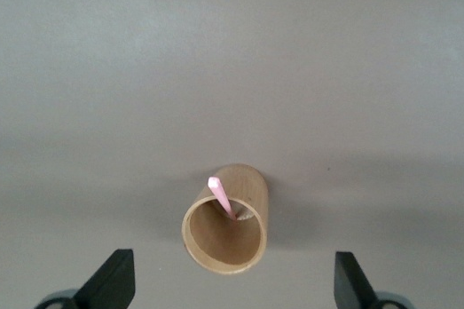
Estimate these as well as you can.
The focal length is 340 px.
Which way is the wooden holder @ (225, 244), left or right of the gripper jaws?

Left

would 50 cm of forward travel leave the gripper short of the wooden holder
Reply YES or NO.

NO

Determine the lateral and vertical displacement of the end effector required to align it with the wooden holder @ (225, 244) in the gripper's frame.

2.6 cm left / 8.9 cm down

